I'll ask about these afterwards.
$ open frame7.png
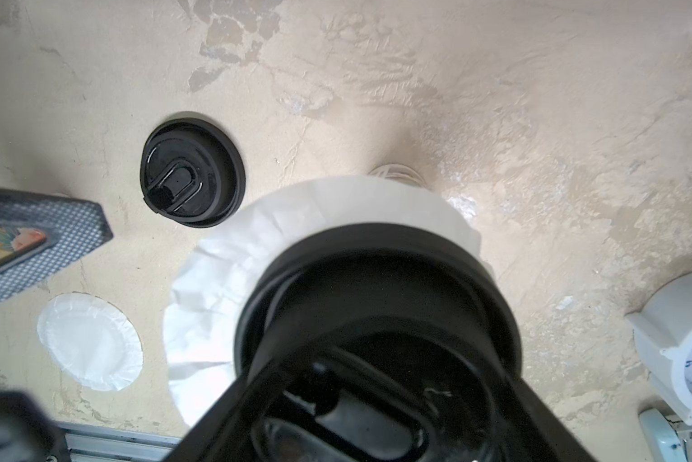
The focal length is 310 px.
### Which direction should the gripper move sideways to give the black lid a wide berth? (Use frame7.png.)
right

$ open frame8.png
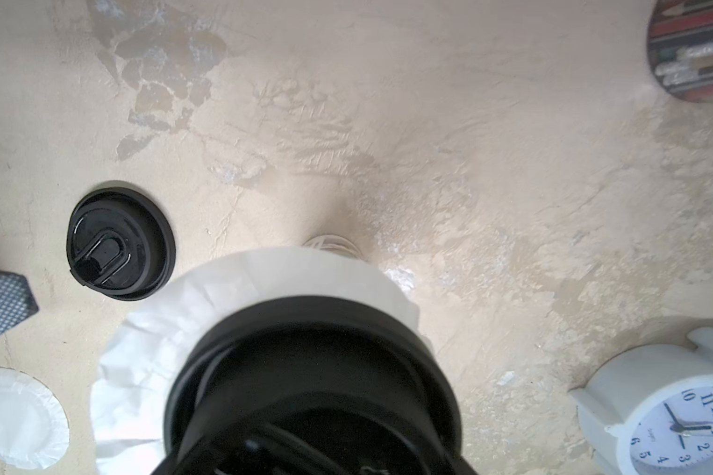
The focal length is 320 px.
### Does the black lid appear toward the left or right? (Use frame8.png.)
left

